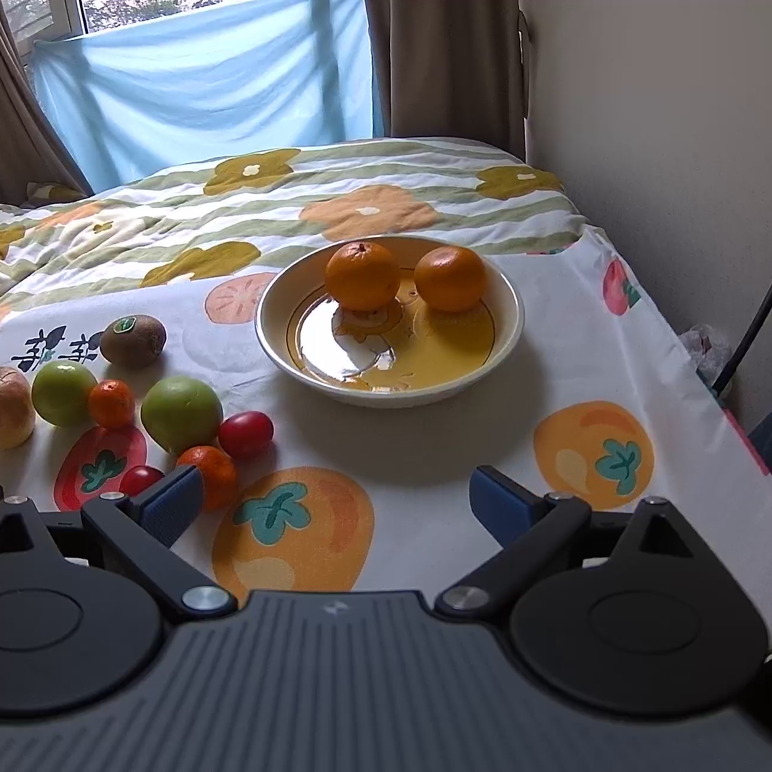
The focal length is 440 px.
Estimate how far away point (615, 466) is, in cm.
23.3
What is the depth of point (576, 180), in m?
1.052
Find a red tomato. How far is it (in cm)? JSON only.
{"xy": [246, 435], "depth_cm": 26.4}
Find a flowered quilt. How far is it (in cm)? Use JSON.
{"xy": [210, 218], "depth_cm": 100.4}
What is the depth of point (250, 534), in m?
0.236
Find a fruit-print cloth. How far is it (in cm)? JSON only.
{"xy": [600, 408], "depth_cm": 26.7}
